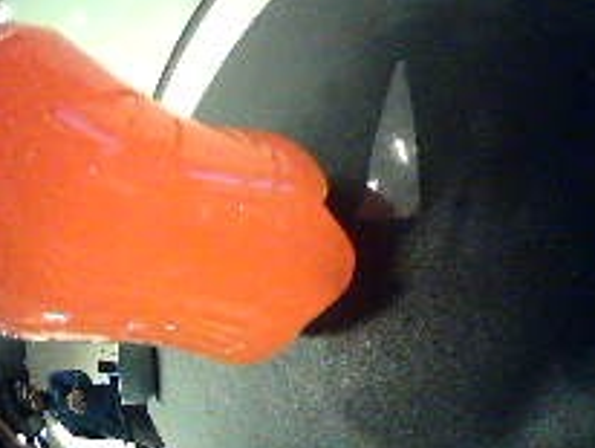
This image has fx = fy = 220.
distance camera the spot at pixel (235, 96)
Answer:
25.7cm
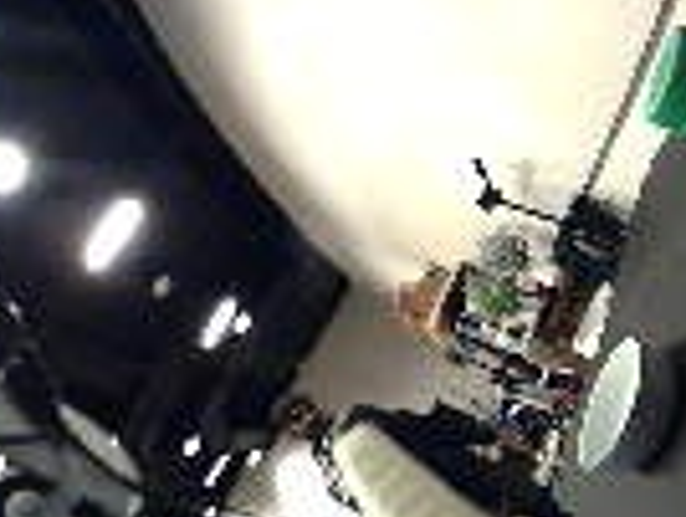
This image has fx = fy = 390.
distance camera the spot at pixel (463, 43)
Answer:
95.3cm
